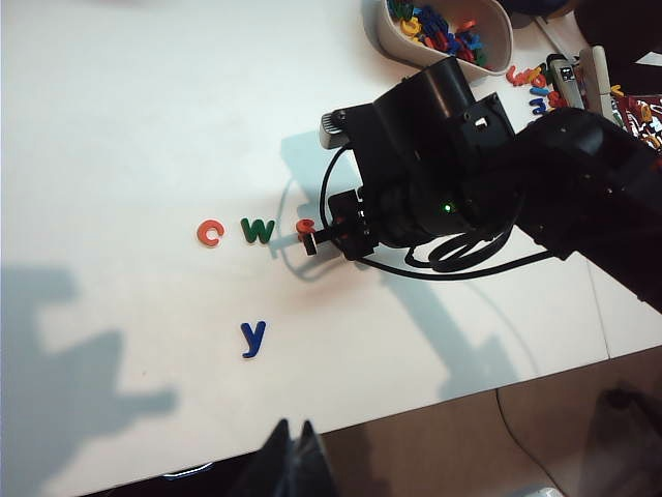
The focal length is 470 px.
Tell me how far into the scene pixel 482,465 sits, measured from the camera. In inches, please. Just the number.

55.1

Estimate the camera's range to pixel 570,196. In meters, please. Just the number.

0.237

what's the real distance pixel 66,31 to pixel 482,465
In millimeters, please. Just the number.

1447

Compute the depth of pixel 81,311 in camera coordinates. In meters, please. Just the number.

0.386

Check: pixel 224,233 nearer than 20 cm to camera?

no

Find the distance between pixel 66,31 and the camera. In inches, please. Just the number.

16.7

